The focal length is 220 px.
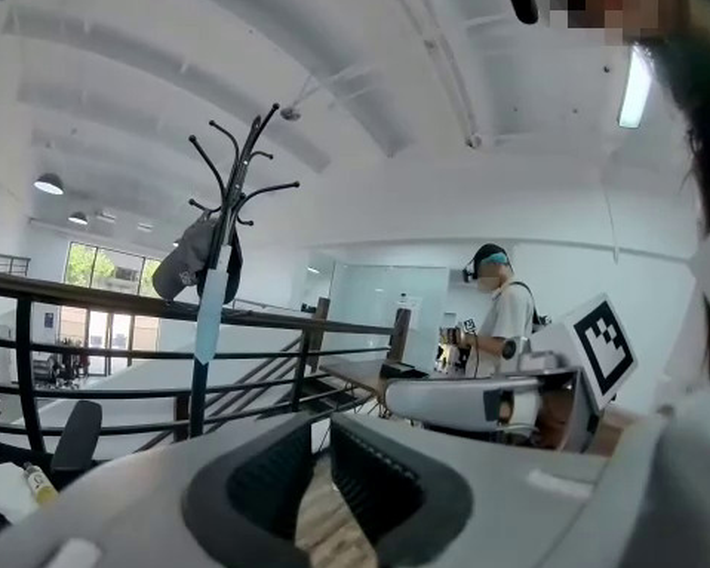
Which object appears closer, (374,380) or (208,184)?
(374,380)

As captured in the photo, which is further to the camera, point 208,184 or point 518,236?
point 208,184

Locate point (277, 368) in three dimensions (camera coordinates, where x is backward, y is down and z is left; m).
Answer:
(-2.908, 1.208, 1.078)

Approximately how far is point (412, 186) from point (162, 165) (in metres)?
4.588

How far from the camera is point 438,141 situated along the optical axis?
9.374 ft

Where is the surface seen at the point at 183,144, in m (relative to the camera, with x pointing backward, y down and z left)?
(-2.882, -2.533, 2.858)

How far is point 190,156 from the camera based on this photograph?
3167 mm

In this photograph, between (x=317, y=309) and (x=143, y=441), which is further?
(x=317, y=309)

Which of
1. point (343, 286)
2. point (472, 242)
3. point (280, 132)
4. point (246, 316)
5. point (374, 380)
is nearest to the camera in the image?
point (246, 316)

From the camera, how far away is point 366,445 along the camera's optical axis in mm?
71

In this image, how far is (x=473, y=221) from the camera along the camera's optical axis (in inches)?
98.56

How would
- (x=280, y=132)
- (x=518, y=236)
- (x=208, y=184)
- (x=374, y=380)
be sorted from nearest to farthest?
(x=374, y=380) → (x=518, y=236) → (x=280, y=132) → (x=208, y=184)

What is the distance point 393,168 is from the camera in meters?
3.256

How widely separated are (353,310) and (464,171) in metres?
3.640

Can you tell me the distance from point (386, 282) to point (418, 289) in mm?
756

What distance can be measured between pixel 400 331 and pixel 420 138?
2.649 meters

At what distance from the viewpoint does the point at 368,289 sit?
17.168 ft

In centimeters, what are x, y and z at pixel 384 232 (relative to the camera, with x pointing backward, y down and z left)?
(-310.4, -71.8, -41.6)

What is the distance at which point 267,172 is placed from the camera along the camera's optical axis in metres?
3.952

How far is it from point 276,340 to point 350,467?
3.182 m

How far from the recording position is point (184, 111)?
7.598 feet

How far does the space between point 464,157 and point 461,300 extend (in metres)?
2.930

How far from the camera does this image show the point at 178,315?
718 millimetres
